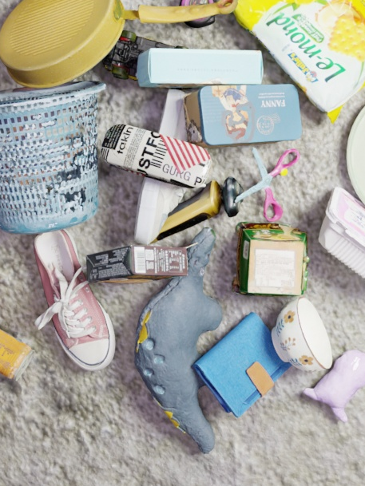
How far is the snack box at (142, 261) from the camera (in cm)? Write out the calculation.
Edges: (85, 266), (188, 261)
Physical size parallel to the image plane: about 15.1 cm
Size in the image = sqrt((188 - 85)^2 + (266 - 261)^2) = 103 px
Focal length: about 730 px
Depth = focal length * physical size / size in the image = 730 * 15.1 / 103 = 107.0 cm
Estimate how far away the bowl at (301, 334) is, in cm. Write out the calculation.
Edges: (302, 296), (302, 370)
Physical size parallel to the image plane: about 11.1 cm
Size in the image = 370 - 296 = 74 px
Depth = focal length * physical size / size in the image = 730 * 11.1 / 74 = 109.5 cm
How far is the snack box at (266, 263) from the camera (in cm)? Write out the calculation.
Edges: (236, 259), (308, 259)
Physical size parallel to the image plane: about 10.7 cm
Size in the image = 308 - 236 = 72 px
Depth = focal length * physical size / size in the image = 730 * 10.7 / 72 = 108.5 cm
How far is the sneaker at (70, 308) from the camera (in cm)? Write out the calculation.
Edges: (36, 237), (100, 369)
Physical size parallel to the image plane: about 22.7 cm
Size in the image = sqrt((100 - 36)^2 + (369 - 237)^2) = 147 px
Depth = focal length * physical size / size in the image = 730 * 22.7 / 147 = 112.7 cm
